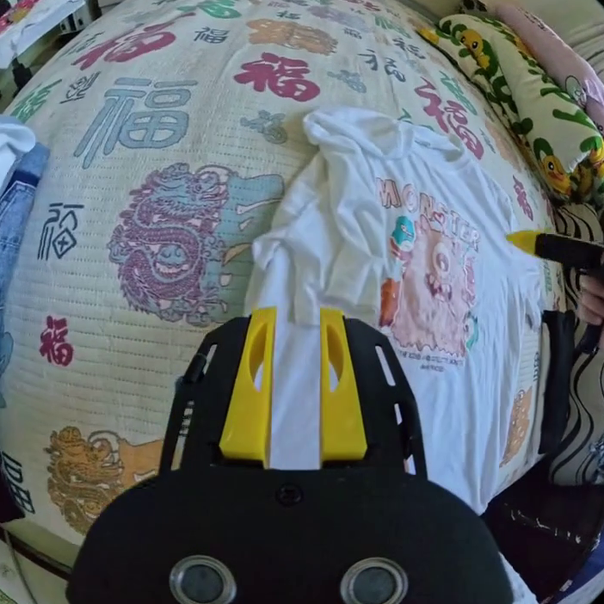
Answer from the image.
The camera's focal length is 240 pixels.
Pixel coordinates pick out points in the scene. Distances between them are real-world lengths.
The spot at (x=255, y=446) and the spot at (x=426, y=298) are 25.6 cm apart.
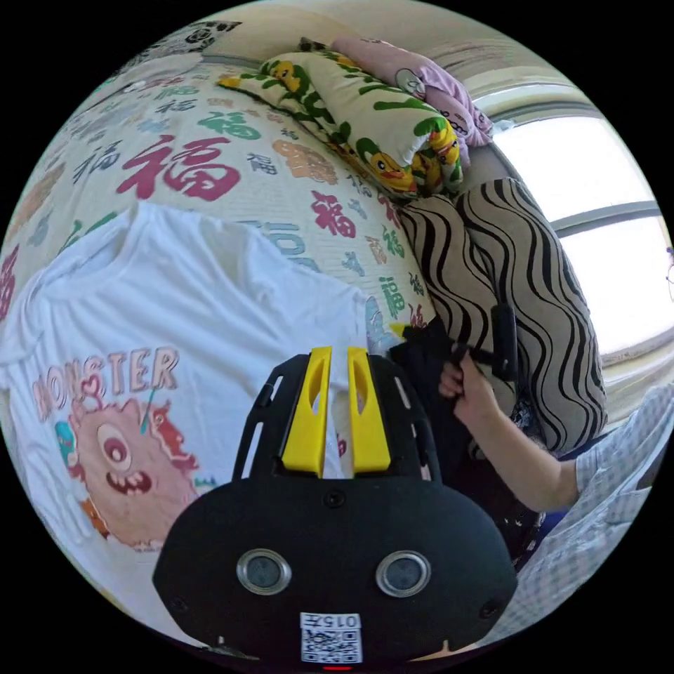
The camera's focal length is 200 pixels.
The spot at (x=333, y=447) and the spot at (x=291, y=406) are 19.5 cm apart.
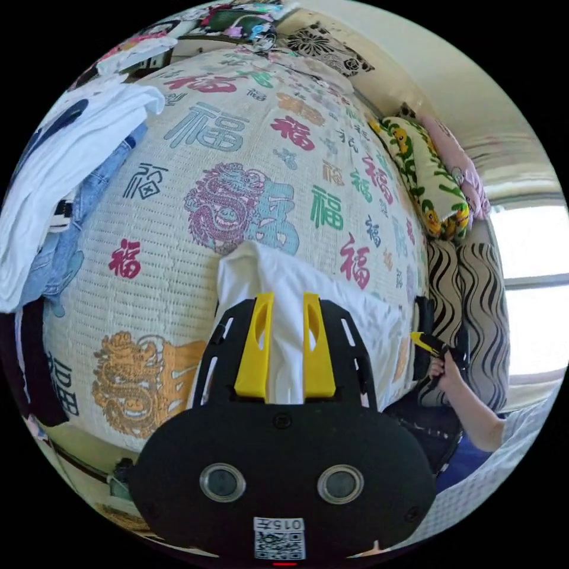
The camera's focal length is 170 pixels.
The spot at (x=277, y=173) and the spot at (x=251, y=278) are 19.0 cm apart.
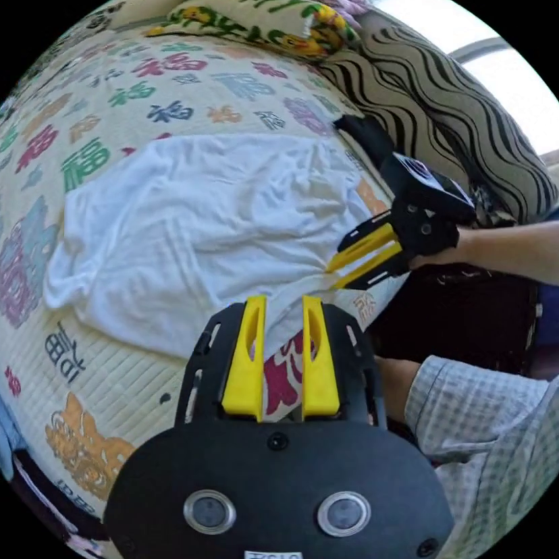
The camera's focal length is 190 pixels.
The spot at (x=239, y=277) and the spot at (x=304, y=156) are 25.9 cm apart.
